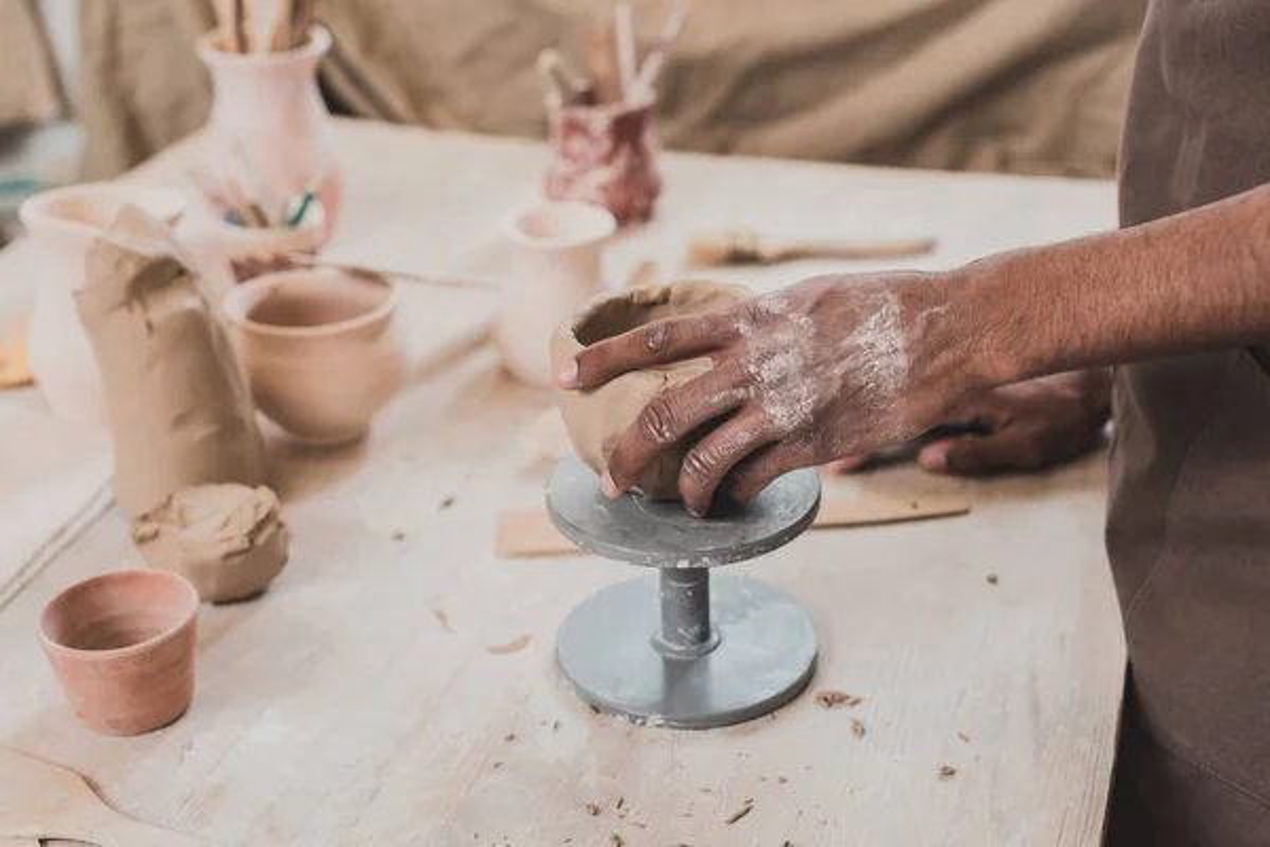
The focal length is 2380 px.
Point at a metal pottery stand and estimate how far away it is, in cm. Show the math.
Location: (684, 606)
Opposite edges: (547, 485), (790, 699)
Apparent span = √((790 − 547)² + (699 − 485)²) = 324 px
Actual span ≈ 19.5 cm
Depth = focal length × actual span / apparent span = 2380 × 19.5 / 324 = 143.2 cm
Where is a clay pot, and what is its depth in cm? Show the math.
Location: (66, 276)
Opposite edges: (56, 413), (96, 183)
Apparent span = √((96 − 56)² + (413 − 183)²) = 233 px
Actual span ≈ 16.6 cm
Depth = focal length × actual span / apparent span = 2380 × 16.6 / 233 = 169.6 cm
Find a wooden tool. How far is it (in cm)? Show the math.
Location: (832, 515)
Opposite edges: (498, 536), (968, 502)
Apparent span = √((968 − 498)² + (536 − 502)²) = 471 px
Actual span ≈ 31.6 cm
Depth = focal length × actual span / apparent span = 2380 × 31.6 / 471 = 159.7 cm
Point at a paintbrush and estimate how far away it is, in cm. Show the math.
Location: (792, 248)
Opposite edges: (688, 250), (934, 246)
Apparent span = √((934 − 688)² + (250 − 246)²) = 246 px
Actual span ≈ 20.0 cm
Depth = focal length × actual span / apparent span = 2380 × 20.0 / 246 = 193.5 cm
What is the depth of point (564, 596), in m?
1.529
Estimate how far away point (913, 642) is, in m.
1.477
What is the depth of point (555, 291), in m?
1.749
